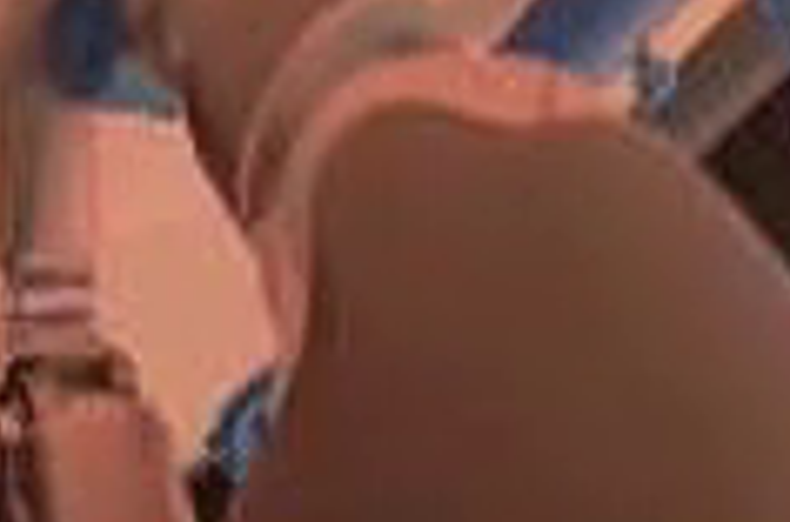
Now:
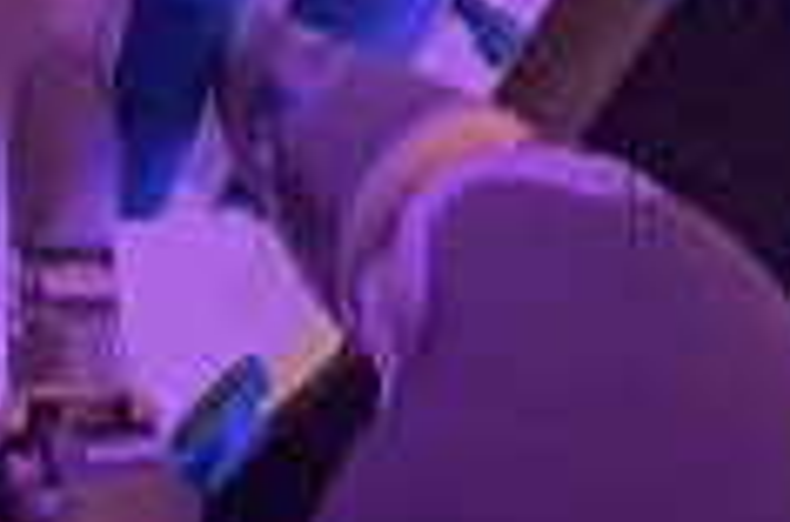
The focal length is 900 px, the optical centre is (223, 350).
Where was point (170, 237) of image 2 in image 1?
hidden
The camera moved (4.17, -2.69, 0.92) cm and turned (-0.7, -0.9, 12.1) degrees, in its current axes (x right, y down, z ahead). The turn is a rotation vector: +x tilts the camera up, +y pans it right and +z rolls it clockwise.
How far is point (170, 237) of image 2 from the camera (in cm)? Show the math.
In image 1: hidden, so can't triangulate
Estimated depth ≈ 21.9 cm
